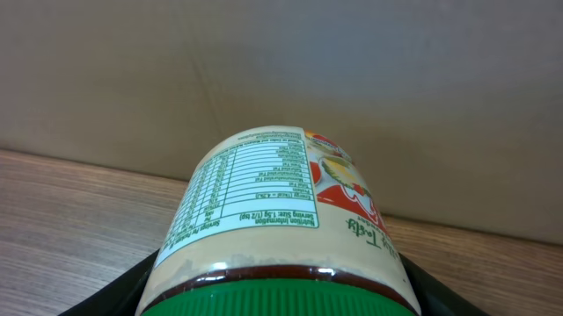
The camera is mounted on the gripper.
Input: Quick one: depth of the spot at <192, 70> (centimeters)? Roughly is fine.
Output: 17 centimeters.
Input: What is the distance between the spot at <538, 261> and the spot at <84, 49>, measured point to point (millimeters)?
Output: 360 millimeters.
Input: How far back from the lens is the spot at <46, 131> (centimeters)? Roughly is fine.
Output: 29 centimeters.
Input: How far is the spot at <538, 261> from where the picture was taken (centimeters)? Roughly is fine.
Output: 22 centimeters.
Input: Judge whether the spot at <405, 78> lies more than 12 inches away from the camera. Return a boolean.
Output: False
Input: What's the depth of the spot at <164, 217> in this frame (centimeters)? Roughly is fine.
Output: 28 centimeters.
